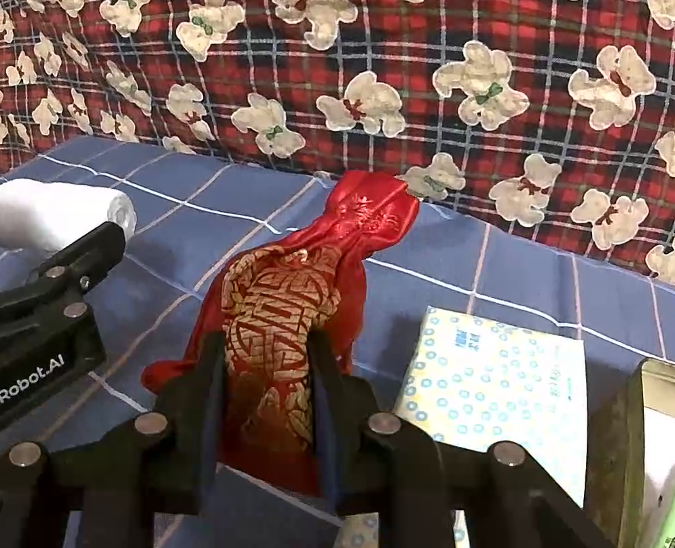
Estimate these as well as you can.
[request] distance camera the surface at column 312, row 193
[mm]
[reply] ~384 mm
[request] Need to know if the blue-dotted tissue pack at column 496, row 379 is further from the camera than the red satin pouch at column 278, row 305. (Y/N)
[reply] Y
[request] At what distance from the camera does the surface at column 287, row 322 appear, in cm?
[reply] ~11.2 cm
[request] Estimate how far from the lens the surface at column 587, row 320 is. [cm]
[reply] ~27.9 cm
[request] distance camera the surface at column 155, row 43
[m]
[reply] ~0.343 m
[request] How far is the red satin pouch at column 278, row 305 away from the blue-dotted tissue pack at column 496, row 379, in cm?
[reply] ~11.2 cm
